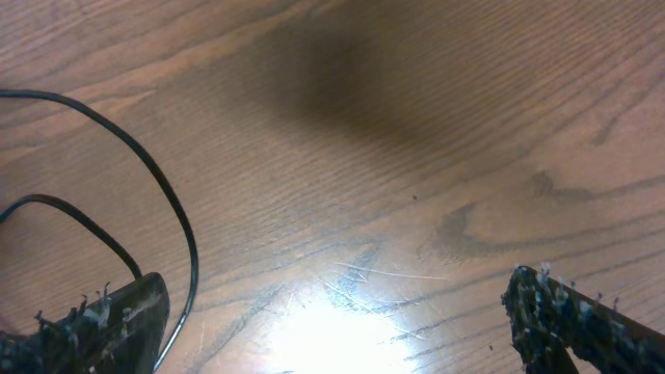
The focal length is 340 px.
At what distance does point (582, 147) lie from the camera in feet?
0.805

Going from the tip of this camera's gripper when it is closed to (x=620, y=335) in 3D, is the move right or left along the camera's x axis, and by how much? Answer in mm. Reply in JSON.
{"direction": "right", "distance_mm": 56}

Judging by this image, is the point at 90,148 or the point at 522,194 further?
the point at 90,148

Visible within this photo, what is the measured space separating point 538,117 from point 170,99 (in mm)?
281

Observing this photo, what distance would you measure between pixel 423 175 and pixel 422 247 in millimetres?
54

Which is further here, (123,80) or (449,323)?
(123,80)

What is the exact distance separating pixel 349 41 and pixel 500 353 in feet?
0.849

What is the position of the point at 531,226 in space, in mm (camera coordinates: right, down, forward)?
(148, 30, 246)

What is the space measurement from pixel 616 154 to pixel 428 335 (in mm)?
191

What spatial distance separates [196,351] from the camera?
0.257 meters

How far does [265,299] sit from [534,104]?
24.9 centimetres

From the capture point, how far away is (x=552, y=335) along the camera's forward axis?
0.074 meters

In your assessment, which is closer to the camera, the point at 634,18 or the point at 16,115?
the point at 634,18

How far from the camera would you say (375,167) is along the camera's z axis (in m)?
0.254

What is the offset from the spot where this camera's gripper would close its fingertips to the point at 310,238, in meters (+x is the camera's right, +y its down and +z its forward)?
(-0.014, 0.005, 0.160)

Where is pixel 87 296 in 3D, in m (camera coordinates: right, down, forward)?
(-0.191, 0.088, 0.263)

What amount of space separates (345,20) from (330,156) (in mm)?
106

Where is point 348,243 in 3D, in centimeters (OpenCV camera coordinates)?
(1.4, 4.4, 25.3)

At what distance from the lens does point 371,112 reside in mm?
256

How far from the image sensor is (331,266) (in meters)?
0.253

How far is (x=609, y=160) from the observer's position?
0.801ft

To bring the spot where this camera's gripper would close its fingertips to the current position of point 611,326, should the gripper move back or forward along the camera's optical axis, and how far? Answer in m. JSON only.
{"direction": "back", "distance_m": 0.030}

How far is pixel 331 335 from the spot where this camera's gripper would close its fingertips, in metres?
0.175

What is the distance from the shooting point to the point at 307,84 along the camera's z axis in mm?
259

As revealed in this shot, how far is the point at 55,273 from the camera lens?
26.5 cm
